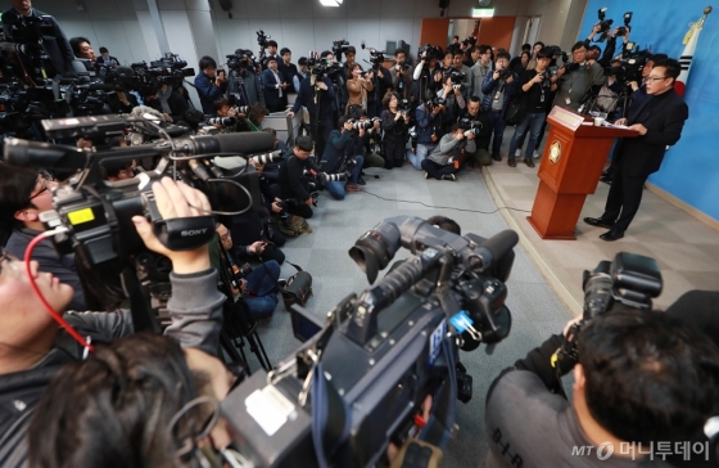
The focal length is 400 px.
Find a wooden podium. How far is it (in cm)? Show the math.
Pixel: (569, 171)
Edges: (546, 238), (588, 117)
Size in pixels = sqrt((588 - 546)^2 + (238 - 117)^2) = 128 px
Real size: about 114.5 cm
Distance from the camera = focal length * real size / size in pixels = 400 * 114.5 / 128 = 357.8 cm
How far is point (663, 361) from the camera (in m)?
1.324
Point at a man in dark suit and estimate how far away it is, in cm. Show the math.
Pixel: (643, 148)
Edges: (606, 239), (678, 62)
Size in pixels = sqrt((678 - 606)^2 + (239 - 62)^2) = 191 px
Real size: about 166.7 cm
Distance from the camera = focal length * real size / size in pixels = 400 * 166.7 / 191 = 349.1 cm
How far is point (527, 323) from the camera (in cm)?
311.0
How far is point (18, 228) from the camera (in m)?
2.086
